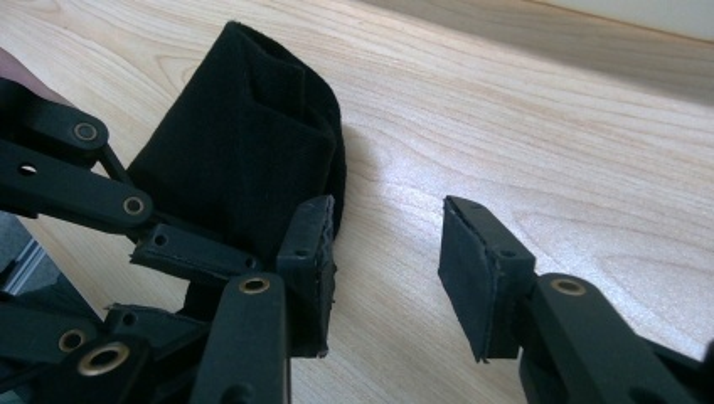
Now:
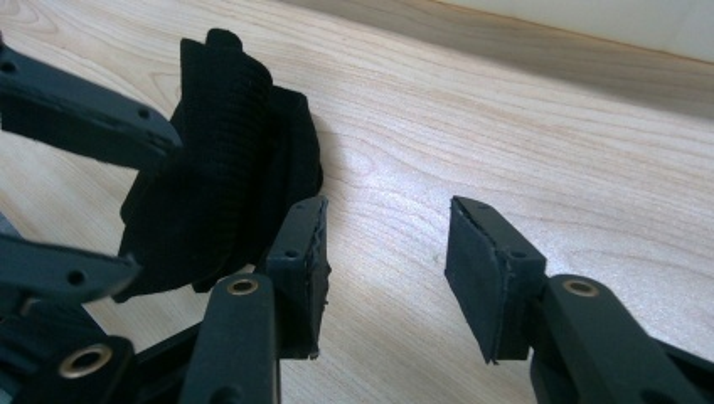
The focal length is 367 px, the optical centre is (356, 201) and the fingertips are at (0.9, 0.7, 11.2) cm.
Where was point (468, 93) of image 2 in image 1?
[494, 83]
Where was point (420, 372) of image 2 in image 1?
[437, 379]
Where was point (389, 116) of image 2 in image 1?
[409, 107]
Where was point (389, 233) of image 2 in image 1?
[407, 230]
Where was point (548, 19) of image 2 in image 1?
[584, 5]
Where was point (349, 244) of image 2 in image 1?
[364, 241]
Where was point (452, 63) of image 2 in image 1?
[477, 51]
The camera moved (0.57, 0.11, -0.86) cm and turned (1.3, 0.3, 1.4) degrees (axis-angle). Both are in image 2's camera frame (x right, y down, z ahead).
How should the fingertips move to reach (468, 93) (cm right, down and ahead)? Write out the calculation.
Match in image 1: (494, 83)
Lens distortion: small
With the camera's turn undone = (494, 83) rotated by (-1.3, -0.3, -1.4) degrees = (488, 89)
Shift in x = 488 - 468 = 20 px
Pixels from centre = 488 - 356 = 132 px
Depth = (focal length * move right - pixels from centre * move ahead) / shift = (367 * 0.57 - 132 * (-0.86)) / 20 = (209.19 - (-113.52)) / 20 = 322.71 / 20 = 16.1 cm
Right of the camera = (x - centre x) * depth / focal length = (468 - 356) * 16.1 / 367 = 4.9 cm
Down from the camera = (y - centre y) * depth / focal length = (93 - 201) * 16.1 / 367 = -4.7 cm
Offset = (right, down, depth) - fingertips = (4.9, -4.7, 16.1) - (0.9, 0.7, 11.2) = (4.0, -5.4, 4.9) cm
Between the fingers? no
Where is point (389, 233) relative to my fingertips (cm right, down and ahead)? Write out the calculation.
Match in image 1: (407, 230)
Lens distortion: small
With the camera's turn undone = (407, 230) rotated by (-1.3, -0.3, -1.4) degrees = (406, 237)
Shift in x = 406 - 389 = 17 px
Pixels from centre = 406 - 356 = 50 px
Depth = (focal length * move right - pixels from centre * move ahead) / shift = (367 * 0.57 - 50 * (-0.86)) / 17 = (209.19 - (-43)) / 17 = 252.19 / 17 = 14.8 cm
Right of the camera = (x - centre x) * depth / focal length = (389 - 356) * 14.8 / 367 = 1.3 cm
Down from the camera = (y - centre y) * depth / focal length = (233 - 201) * 14.8 / 367 = 1.3 cm
Offset = (right, down, depth) - fingertips = (1.3, 1.3, 14.8) - (0.9, 0.7, 11.2) = (0.4, 0.6, 3.6) cm
Between the fingers? no
